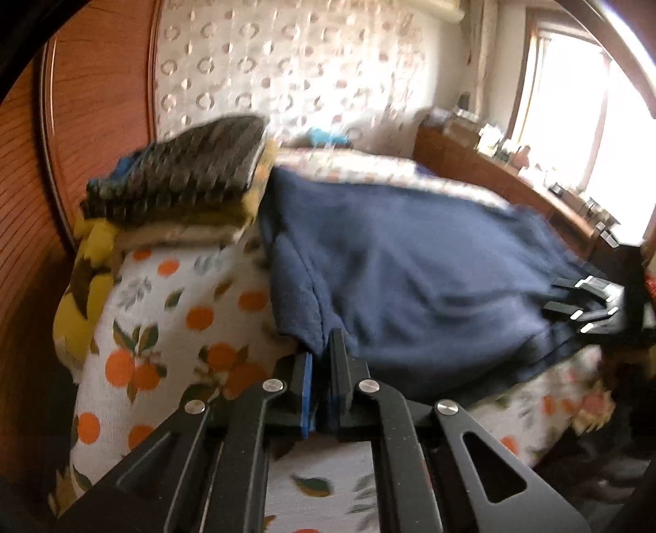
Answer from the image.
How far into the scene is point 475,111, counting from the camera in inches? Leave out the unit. 59.7
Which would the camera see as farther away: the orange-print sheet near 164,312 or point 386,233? point 386,233
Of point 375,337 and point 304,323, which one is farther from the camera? point 375,337
